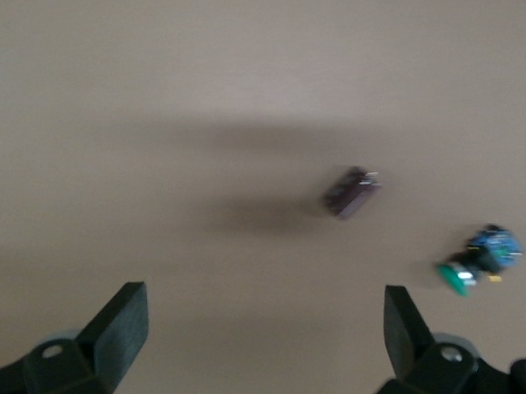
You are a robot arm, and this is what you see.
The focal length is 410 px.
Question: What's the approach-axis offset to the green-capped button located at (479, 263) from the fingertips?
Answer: 9.4 inches

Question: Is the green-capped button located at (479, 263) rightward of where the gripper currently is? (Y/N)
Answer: Y

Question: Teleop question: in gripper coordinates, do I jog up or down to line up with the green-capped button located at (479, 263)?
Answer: down

